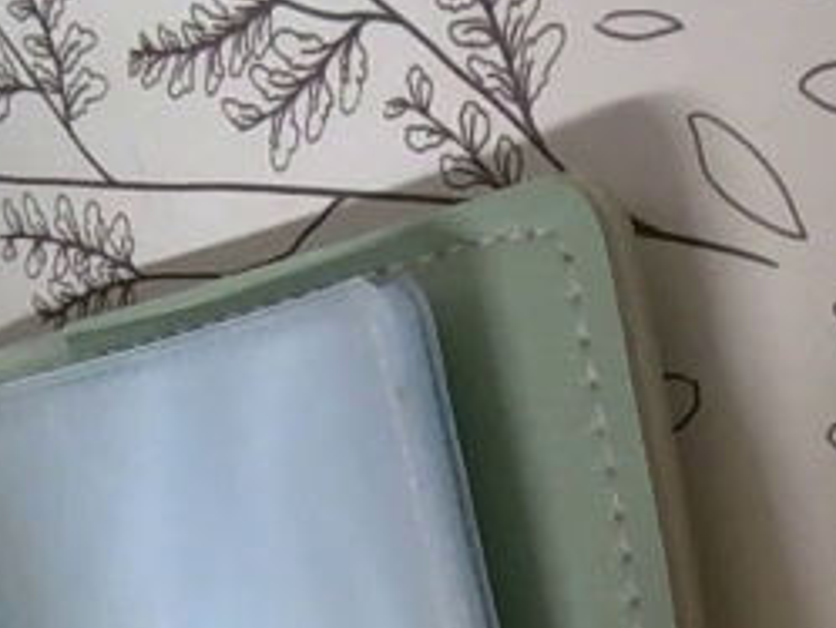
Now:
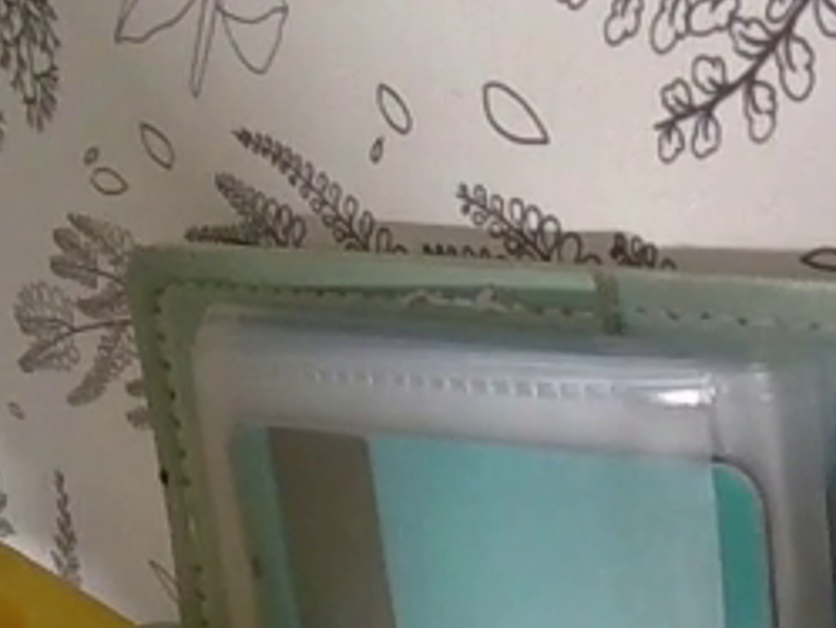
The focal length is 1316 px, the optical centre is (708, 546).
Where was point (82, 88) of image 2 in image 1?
out of view
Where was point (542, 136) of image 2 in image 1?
out of view
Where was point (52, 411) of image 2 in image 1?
out of view
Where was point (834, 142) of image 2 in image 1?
out of view
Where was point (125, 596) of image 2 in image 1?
out of view
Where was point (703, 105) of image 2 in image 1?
out of view
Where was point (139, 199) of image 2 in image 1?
out of view
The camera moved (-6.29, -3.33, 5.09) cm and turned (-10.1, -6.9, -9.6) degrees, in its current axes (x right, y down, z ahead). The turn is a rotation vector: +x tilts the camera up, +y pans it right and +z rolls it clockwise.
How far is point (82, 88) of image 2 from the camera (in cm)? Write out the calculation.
In image 1: out of view, so can't triangulate
Depth ≈ 13.0 cm
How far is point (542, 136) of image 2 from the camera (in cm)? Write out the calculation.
In image 1: out of view, so can't triangulate
Depth ≈ 9.6 cm
